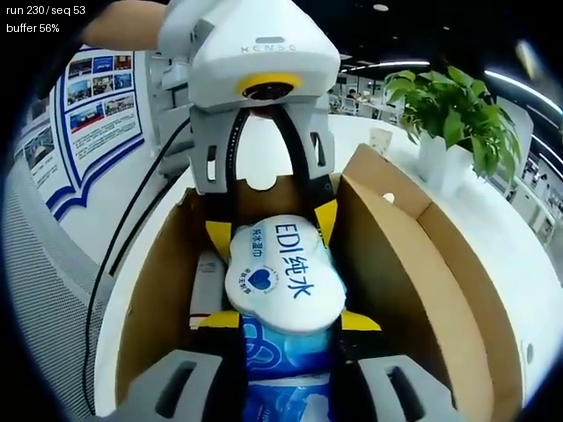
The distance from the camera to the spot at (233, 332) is 8 centimeters.
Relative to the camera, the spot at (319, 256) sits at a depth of 13 centimeters.
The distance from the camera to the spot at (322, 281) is 11 centimeters.
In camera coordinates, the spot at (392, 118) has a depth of 410 centimeters.
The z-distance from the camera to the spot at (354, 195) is 15 centimeters.
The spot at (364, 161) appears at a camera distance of 16 centimeters.
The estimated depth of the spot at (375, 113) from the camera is 433 centimeters.
